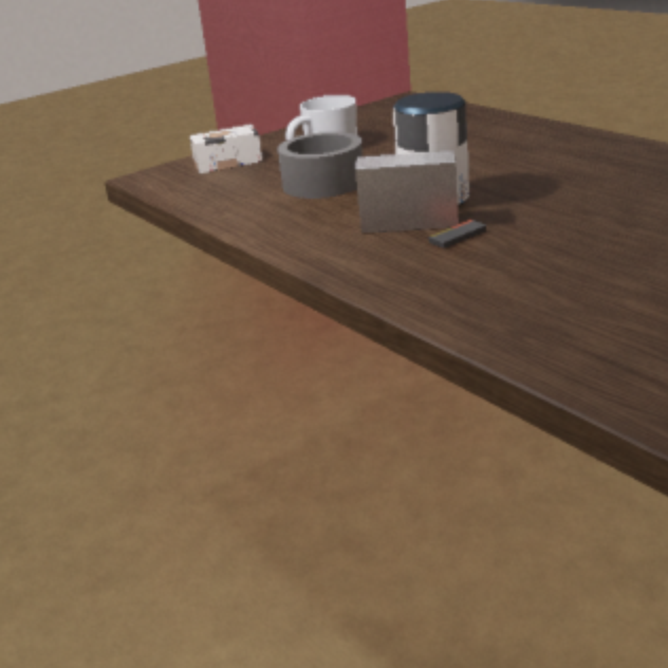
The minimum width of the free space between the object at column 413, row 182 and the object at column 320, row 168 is 3.4 in.
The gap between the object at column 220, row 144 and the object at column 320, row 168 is 3.4 in.
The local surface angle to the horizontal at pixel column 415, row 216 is 90 degrees.
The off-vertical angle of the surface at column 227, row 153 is 0 degrees.
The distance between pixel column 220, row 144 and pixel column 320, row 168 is 7.4 in.
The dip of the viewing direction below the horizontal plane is 28 degrees.
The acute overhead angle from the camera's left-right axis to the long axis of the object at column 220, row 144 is 19 degrees.
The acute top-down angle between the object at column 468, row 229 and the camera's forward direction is 56 degrees.
